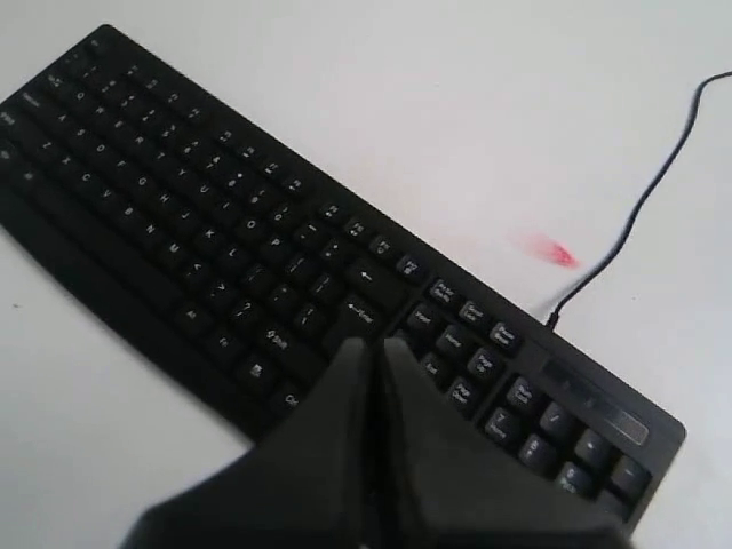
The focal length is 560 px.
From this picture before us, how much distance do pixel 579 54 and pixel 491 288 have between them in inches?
8.32

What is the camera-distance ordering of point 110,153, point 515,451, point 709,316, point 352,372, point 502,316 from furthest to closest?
1. point 110,153
2. point 709,316
3. point 502,316
4. point 515,451
5. point 352,372

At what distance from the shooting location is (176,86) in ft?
1.22

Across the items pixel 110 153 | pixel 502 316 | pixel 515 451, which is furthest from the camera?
pixel 110 153

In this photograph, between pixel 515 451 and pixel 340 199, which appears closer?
pixel 515 451

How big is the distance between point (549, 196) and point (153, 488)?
0.28m

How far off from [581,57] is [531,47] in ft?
0.12

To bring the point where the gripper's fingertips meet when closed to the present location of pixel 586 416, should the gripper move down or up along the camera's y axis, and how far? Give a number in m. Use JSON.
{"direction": "down", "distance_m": 0.048}

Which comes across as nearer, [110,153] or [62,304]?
[62,304]

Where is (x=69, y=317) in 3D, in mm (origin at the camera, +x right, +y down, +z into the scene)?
(-169, 38, 324)

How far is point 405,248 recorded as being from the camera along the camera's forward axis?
1.048 ft

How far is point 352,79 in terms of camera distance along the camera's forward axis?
1.321 ft

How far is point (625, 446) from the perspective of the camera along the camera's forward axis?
0.27 metres

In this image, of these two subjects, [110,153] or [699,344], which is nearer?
[699,344]

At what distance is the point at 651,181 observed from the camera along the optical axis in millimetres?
366

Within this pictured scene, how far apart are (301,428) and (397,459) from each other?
0.01 m

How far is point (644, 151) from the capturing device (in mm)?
376

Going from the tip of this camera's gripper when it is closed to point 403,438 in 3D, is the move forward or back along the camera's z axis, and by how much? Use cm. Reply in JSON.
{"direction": "back", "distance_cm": 4.3}

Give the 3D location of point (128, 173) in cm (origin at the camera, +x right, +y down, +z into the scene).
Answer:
(-14.3, -4.7, 34.3)

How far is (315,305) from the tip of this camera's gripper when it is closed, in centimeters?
18.7

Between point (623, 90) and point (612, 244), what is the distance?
12.3 cm

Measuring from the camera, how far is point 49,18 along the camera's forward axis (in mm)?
425

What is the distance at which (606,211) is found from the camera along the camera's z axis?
1.169 ft

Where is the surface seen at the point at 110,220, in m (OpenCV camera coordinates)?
(-0.148, -0.018, 0.331)

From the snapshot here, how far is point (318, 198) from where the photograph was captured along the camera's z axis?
33.5cm

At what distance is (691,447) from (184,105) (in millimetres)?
352

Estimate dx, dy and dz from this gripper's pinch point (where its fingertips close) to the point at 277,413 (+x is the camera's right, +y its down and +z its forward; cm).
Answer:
(-4.5, 4.7, 16.3)
